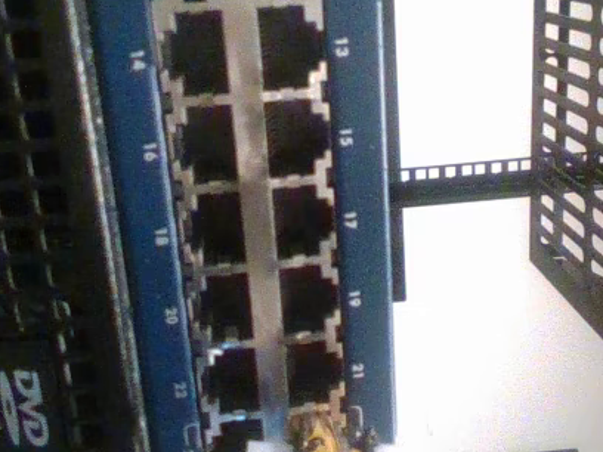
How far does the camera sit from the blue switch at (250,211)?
14.7 centimeters
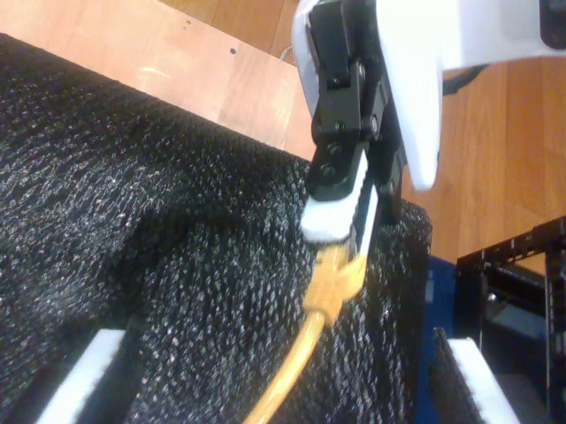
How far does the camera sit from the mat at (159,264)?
45.8 centimeters
